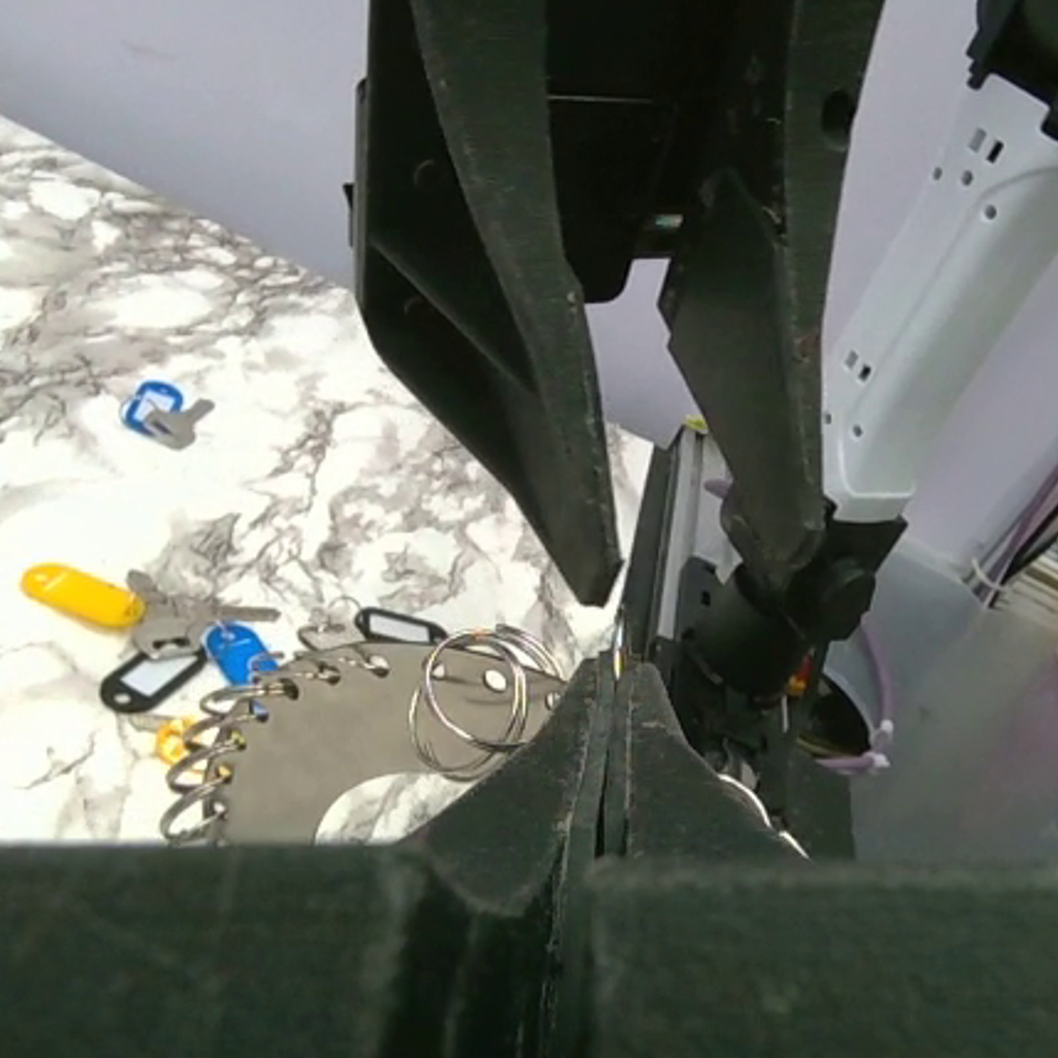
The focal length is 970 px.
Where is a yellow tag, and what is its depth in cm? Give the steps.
Location: (57, 588)
Edges: (24, 572), (138, 619)
Size in the image = sqrt((138 - 24)^2 + (619 - 572)^2) = 123 px
Actual size: about 5.0 cm
Depth = focal length * actual size / size in the image = 970 * 5.0 / 123 = 39.4 cm
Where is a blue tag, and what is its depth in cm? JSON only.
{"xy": [156, 393], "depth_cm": 52.3}
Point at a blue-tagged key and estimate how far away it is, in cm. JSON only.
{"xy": [240, 652], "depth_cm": 41.7}
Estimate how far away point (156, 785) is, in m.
0.356
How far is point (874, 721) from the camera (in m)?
0.617
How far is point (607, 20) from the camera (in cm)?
16.7
